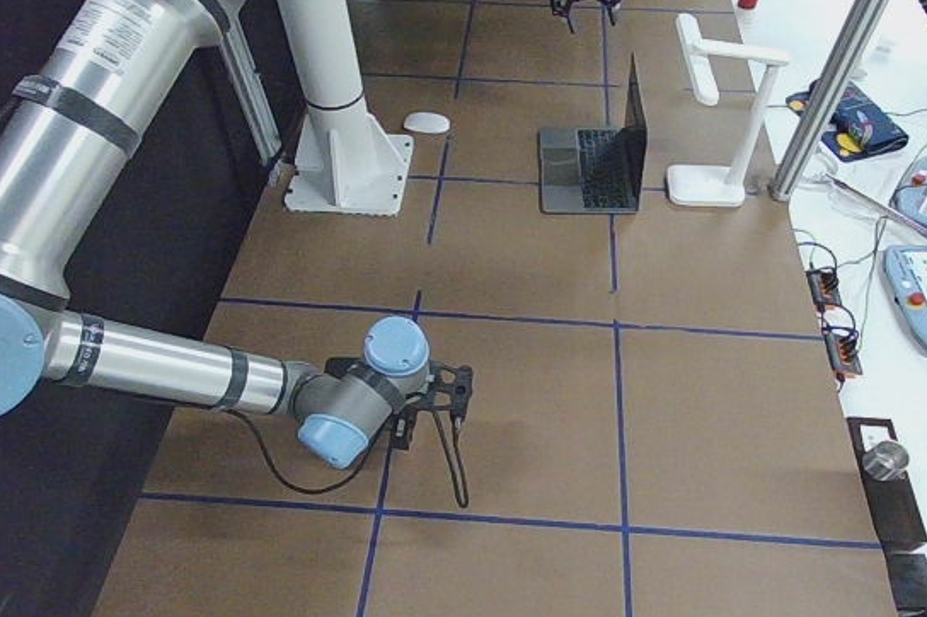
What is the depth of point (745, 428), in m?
1.11
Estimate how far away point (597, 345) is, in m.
1.21
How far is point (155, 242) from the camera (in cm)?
119.0
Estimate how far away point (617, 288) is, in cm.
129.1
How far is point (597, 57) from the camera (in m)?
1.78
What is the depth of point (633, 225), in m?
1.40
